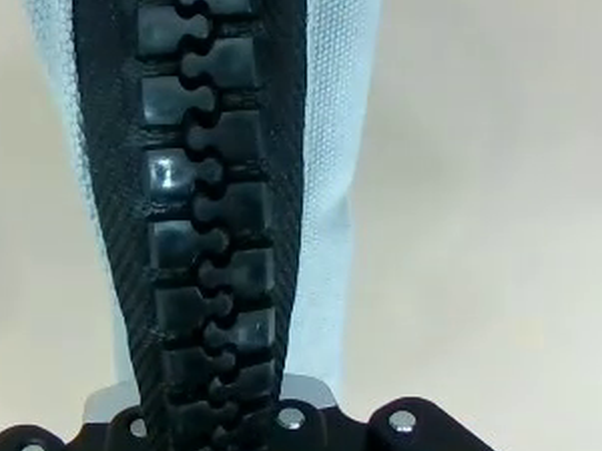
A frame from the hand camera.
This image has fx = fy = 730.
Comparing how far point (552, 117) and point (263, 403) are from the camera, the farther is point (552, 117).
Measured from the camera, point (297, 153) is 9 centimetres away.
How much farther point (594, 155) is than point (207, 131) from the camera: 28 centimetres.
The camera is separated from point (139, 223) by 8 centimetres.
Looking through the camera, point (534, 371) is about 42 centimetres away.
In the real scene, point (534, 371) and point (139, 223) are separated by 39 centimetres, point to point.
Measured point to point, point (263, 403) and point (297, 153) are 3 centimetres apart.
